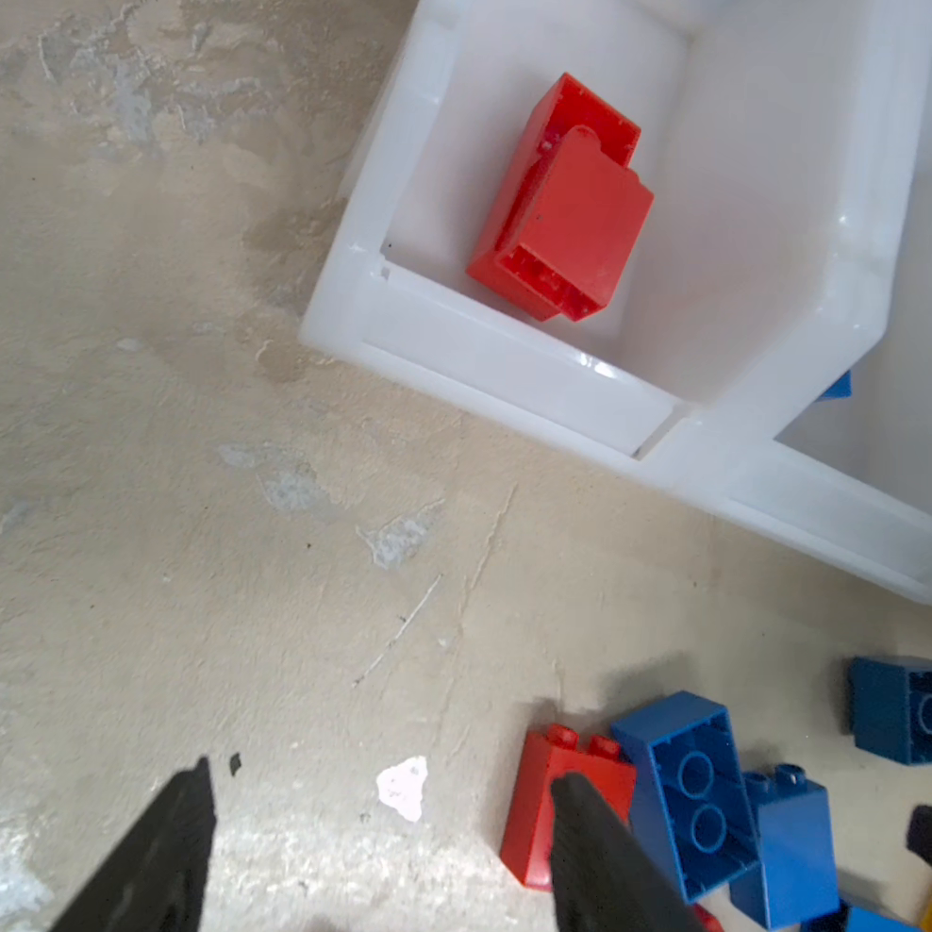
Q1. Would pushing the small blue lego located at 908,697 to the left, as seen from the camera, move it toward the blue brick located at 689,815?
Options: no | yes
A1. yes

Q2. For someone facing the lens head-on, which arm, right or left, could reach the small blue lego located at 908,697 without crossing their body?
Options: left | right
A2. left

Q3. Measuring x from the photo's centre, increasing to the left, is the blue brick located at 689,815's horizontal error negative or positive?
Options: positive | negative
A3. negative

